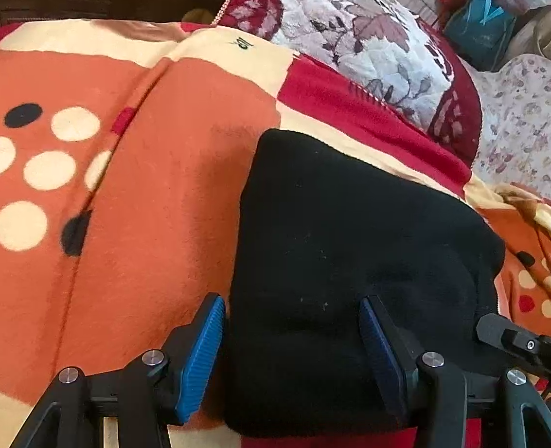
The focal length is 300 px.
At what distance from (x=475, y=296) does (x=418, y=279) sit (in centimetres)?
5.8

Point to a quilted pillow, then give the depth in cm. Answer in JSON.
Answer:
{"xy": [357, 34], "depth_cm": 37.2}

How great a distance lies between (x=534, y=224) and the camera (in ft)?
1.102

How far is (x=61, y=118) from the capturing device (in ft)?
0.522

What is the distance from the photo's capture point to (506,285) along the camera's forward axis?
0.317 m

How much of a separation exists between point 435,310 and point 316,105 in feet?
0.726

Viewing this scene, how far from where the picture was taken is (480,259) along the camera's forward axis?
17.2 centimetres

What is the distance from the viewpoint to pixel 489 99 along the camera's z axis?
22.25 inches

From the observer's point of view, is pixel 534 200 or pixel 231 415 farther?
pixel 534 200

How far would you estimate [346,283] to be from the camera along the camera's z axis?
0.420 ft

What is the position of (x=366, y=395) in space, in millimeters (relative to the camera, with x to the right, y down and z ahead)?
(36, 69, 103)

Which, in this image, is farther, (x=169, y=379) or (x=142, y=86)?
(x=142, y=86)

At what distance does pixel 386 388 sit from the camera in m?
0.076

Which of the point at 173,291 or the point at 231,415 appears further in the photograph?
the point at 173,291

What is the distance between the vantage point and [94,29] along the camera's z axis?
0.712 ft

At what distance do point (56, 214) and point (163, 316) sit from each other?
86mm

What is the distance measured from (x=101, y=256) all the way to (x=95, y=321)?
0.031 m

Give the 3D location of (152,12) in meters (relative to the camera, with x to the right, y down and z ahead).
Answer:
(-0.277, -0.464, 0.498)
